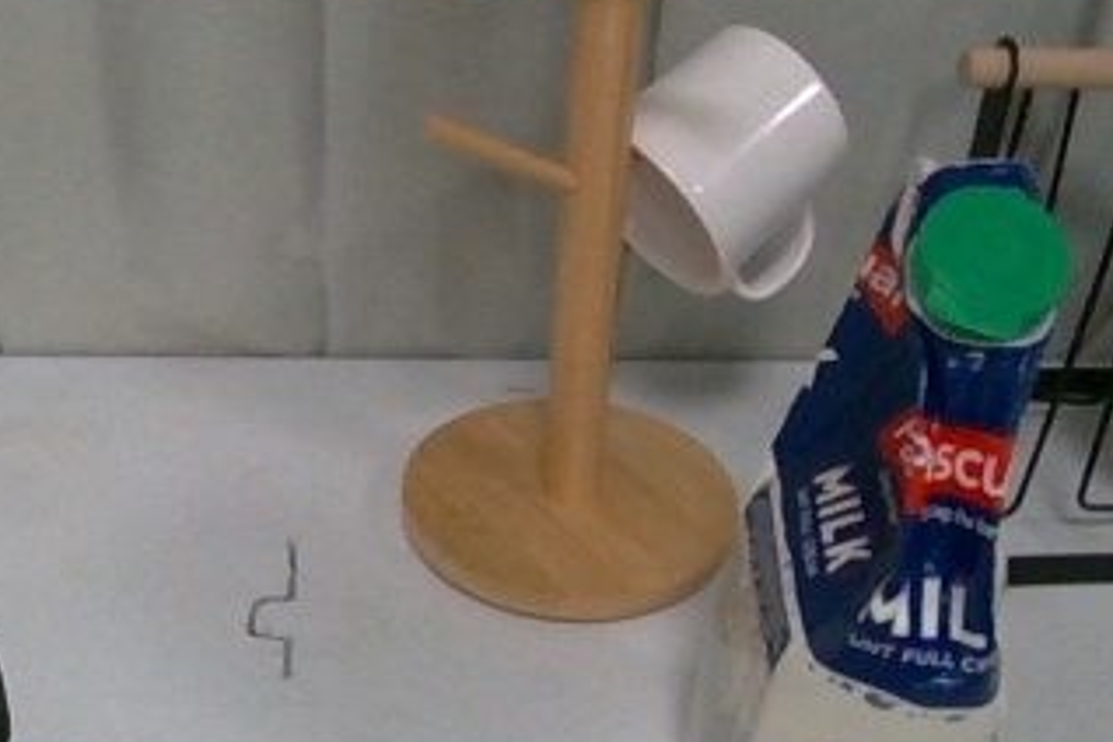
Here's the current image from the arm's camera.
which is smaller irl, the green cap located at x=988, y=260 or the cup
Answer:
The green cap.
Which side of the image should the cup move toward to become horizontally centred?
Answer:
Left.
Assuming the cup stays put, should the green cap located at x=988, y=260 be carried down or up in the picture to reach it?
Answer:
Up.
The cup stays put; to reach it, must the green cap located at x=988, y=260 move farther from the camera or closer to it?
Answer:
Farther.
